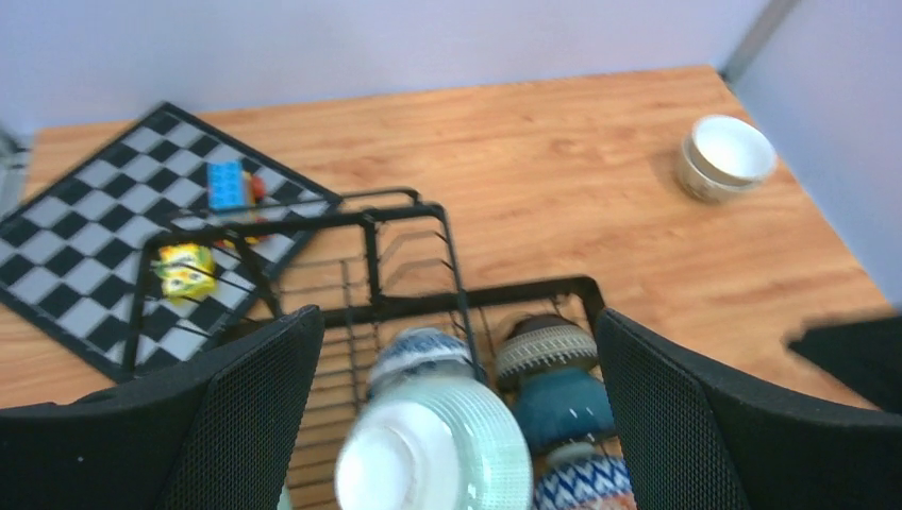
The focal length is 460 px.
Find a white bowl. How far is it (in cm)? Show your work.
Pixel: (731, 149)
Endpoints: (692, 132), (771, 172)
Size in the image = √((771 - 692)² + (172 - 132)²) = 89 px
Physical size ≈ 11.7 cm
Distance = focal length · physical size / size in the image = 460 · 11.7 / 89 = 60.5 cm
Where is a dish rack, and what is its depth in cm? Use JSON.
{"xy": [377, 270], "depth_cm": 40.5}
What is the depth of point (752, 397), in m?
0.08
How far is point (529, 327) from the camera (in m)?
0.46
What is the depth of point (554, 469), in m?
0.40
